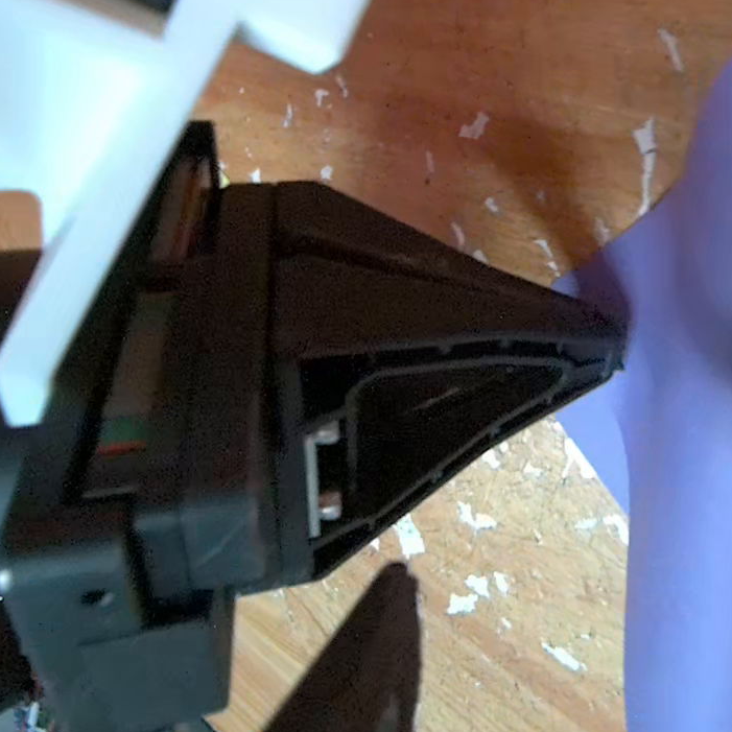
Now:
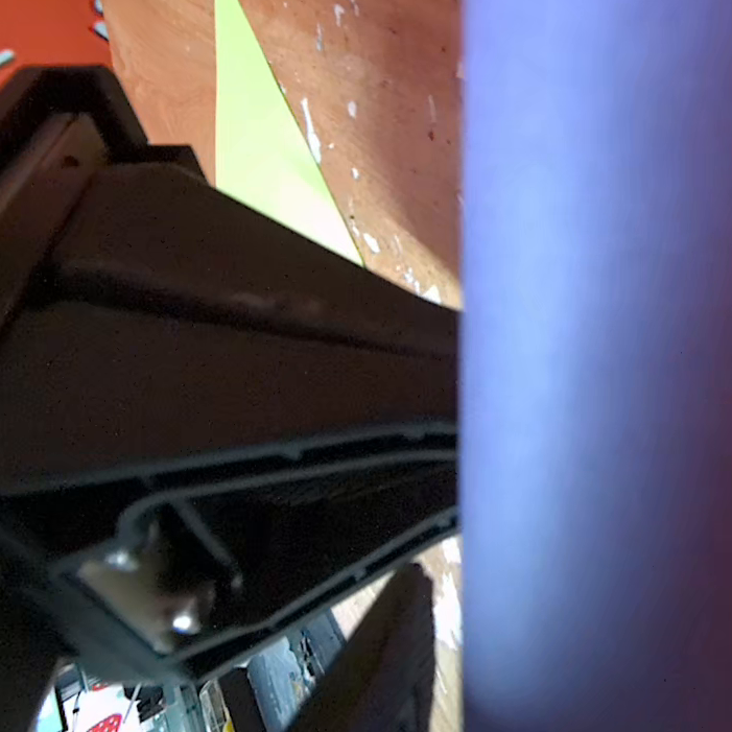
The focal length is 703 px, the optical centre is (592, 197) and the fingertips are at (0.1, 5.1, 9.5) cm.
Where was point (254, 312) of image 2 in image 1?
[408, 266]
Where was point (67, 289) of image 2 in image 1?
[298, 247]
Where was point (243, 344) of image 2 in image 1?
[413, 288]
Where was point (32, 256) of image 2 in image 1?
[264, 228]
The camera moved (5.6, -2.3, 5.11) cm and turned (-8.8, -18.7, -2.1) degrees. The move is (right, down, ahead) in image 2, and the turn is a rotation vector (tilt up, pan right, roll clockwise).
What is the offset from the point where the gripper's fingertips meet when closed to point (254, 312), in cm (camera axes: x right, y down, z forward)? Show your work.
Match in image 1: (408, 266)
Lens distortion: small
With the camera's turn undone = (408, 266) rotated by (8.8, 18.7, 2.1) degrees = (642, 154)
Parallax in x = 642 - 254 = 388 px
Pixels from centre = 642 - 592 = 50 px
Depth = (focal length × move right - pixels from centre × move ahead) / parallax = (703 × 5.6 - 50 × 5.11) / 388 = (3936.8 - 255.5) / 388 = 3681.3 / 388 = 9.5 cm
Right of the camera = (x - centre x) × depth / focal length = (254 - 592) × 9.5 / 703 = -4.6 cm
Down from the camera = (y - centre y) × depth / focal length = (312 - 197) × 9.5 / 703 = 1.6 cm
From the fingertips = (right, down, depth) - fingertips = (-4.6, 1.6, 9.5) - (0.1, 5.1, 9.5) = (-4.7, -3.5, 0.0) cm
Is that point where the fingertips would close? no
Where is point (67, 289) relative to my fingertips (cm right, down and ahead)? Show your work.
Match in image 1: (298, 247)
Lens distortion: small
With the camera's turn undone = (298, 247) rotated by (8.8, 18.7, 2.1) degrees = (543, 132)
Parallax in x = 543 - 67 = 476 px
Pixels from centre = 543 - 592 = -49 px
Depth = (focal length × move right - pixels from centre × move ahead) / parallax = (703 × 5.6 - (-49) × 5.11) / 476 = (3936.8 - (-250.39)) / 476 = 4187.19 / 476 = 8.8 cm
Right of the camera = (x - centre x) × depth / focal length = (67 - 592) × 8.8 / 703 = -6.6 cm
Down from the camera = (y - centre y) × depth / focal length = (289 - 197) × 8.8 / 703 = 1.2 cm
From the fingertips = (right, down, depth) - fingertips = (-6.6, 1.2, 8.8) - (0.1, 5.1, 9.5) = (-6.7, -3.9, -0.7) cm
Is that point where the fingertips would close? no
